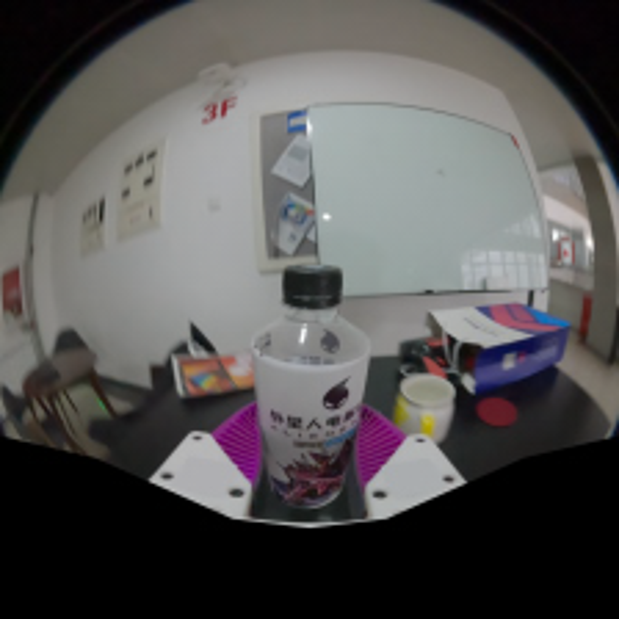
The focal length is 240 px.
distance from camera to the spot at pixel (443, 208)? Report lengths in m. Format: JSON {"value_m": 0.8}
Distance of the spot at pixel (244, 305) from the lens? Report lengths in m. Format: JSON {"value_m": 1.4}
Say which is nearer to the lens: the spot at pixel (156, 319) or the spot at pixel (258, 178). Format: JSON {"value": "spot at pixel (258, 178)"}
At what distance from the camera does the spot at pixel (435, 125) appear? Report lengths in m. Format: JSON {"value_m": 0.7}
How far does the spot at pixel (181, 214) lie from the point of view of this shot? Report lengths in m. Format: JSON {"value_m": 1.3}
Tell me how far into the scene the spot at pixel (368, 382) sits, measured from the camera. Report lengths in m. Format: JSON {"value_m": 0.5}
Distance of the spot at pixel (181, 214) relative to the spot at pixel (244, 305)? Report lengths in m. Format: JSON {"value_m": 0.8}
